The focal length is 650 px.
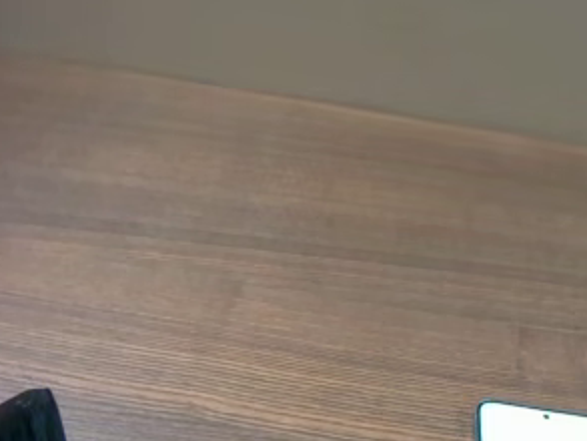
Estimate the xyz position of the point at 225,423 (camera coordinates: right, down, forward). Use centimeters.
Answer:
(-3.0, 9.2, 30.5)

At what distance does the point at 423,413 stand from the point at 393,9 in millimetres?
377

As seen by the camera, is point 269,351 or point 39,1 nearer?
point 269,351

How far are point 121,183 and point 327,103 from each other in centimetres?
22.7

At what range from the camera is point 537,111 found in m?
0.588

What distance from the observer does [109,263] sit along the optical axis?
15.65 inches

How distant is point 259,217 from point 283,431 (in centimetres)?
17.8

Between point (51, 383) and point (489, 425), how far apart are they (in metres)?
0.205

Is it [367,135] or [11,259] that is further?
[367,135]

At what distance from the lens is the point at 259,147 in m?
0.534

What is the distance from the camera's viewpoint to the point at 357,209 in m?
0.469

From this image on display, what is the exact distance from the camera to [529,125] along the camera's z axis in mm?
597

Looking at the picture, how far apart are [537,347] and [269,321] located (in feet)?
0.500

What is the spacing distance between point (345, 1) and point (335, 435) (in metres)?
0.397

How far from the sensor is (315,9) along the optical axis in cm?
57.7

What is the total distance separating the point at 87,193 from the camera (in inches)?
18.13

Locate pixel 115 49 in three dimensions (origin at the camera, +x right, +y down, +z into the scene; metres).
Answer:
(-0.166, -0.162, 0.635)

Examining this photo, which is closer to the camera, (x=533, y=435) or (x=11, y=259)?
(x=533, y=435)

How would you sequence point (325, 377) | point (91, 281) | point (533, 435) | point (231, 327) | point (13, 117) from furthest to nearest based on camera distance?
1. point (13, 117)
2. point (91, 281)
3. point (231, 327)
4. point (325, 377)
5. point (533, 435)

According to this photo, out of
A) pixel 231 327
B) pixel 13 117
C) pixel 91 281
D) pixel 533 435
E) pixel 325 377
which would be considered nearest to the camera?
pixel 533 435

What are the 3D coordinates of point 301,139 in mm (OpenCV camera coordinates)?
(8, -69, 554)

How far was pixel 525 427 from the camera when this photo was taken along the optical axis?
0.302 metres

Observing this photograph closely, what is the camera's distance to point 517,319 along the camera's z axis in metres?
0.378
